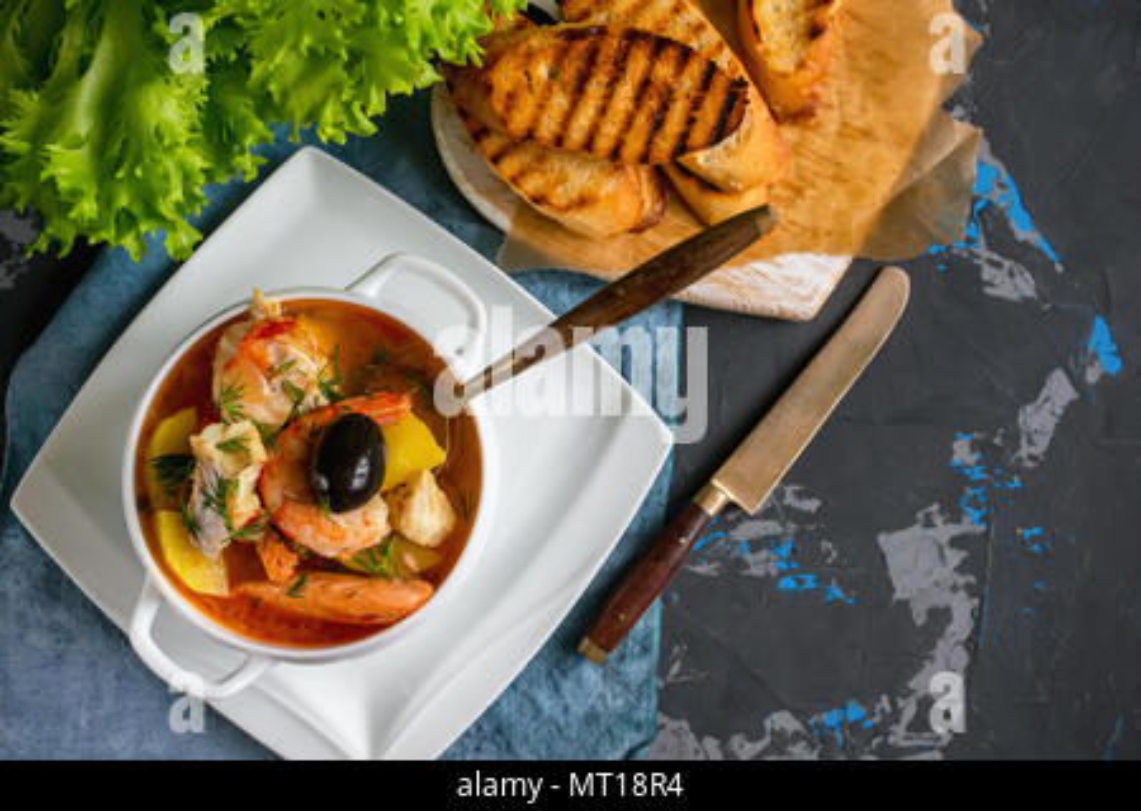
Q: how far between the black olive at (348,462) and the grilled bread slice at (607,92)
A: approximately 0.201 metres
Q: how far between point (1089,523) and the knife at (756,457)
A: approximately 0.172 metres
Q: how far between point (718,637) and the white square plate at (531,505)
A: approximately 0.118 metres
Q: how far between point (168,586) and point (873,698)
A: approximately 0.330 metres
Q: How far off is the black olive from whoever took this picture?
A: approximately 0.508 metres
